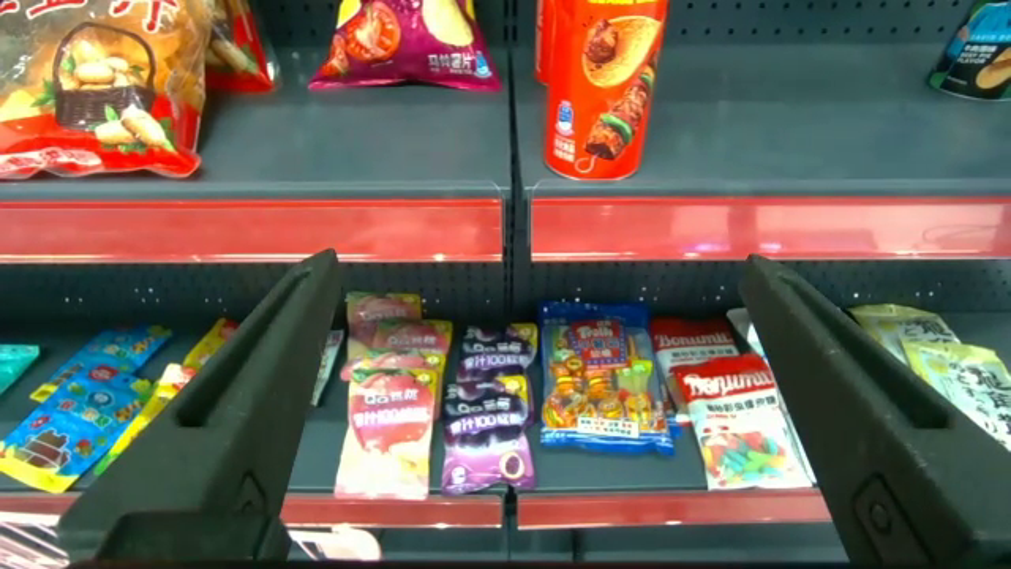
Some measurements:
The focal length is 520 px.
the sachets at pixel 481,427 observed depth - 64.9 cm
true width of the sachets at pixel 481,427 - 11.4 cm
